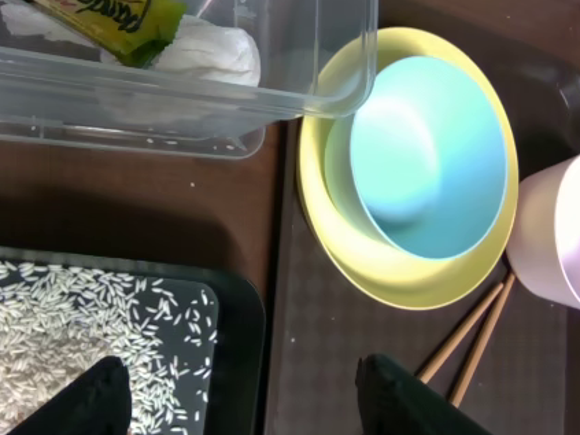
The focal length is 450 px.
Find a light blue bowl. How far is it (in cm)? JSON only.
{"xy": [425, 148], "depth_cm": 31.4}
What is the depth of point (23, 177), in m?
0.22
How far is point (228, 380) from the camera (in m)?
0.25
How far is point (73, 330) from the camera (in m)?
0.22
